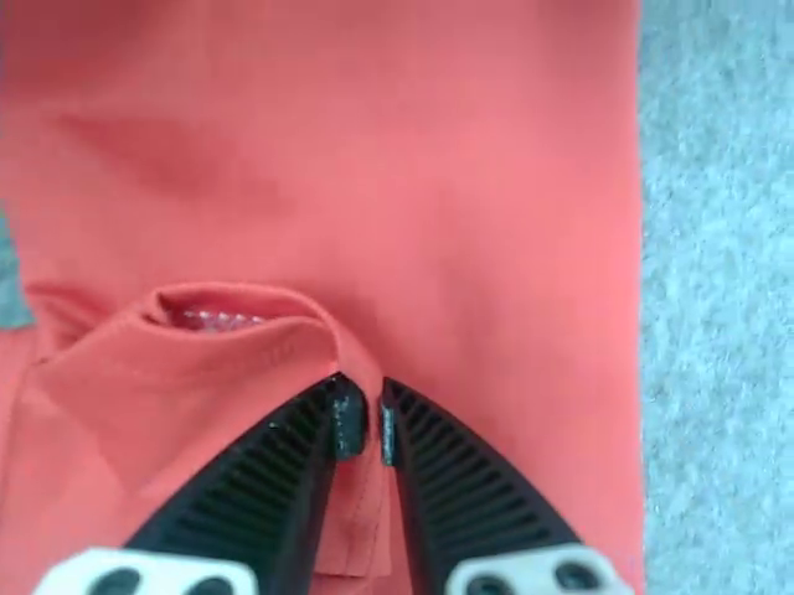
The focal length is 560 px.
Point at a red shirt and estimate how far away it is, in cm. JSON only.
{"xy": [372, 149], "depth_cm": 13.9}
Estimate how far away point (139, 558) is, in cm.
7.0
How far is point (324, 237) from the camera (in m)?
0.139
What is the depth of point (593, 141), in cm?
15.8
